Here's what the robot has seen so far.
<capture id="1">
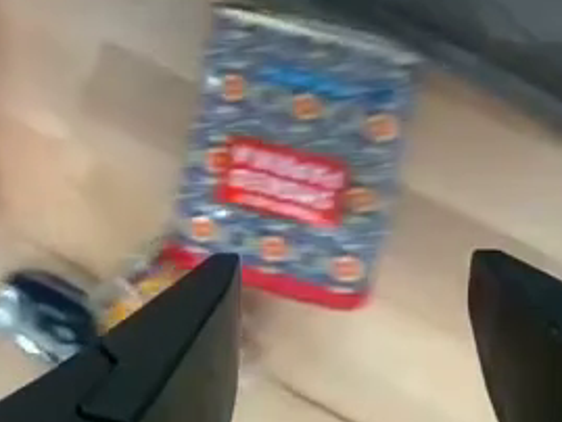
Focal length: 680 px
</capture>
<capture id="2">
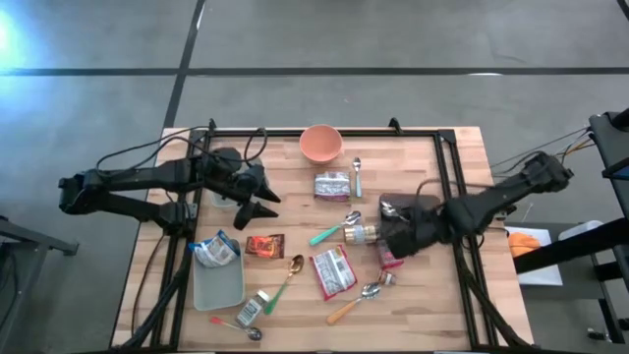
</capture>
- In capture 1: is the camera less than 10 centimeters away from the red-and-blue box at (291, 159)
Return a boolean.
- False
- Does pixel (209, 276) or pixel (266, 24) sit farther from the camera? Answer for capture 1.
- Pixel (266, 24).
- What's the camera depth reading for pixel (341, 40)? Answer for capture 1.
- Around 18.4 centimeters.
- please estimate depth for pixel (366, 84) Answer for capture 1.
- Around 18.8 centimeters.
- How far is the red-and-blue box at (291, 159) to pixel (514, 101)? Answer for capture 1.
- Around 8.3 centimeters.
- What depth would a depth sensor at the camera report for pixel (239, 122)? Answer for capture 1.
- Around 19.9 centimeters.
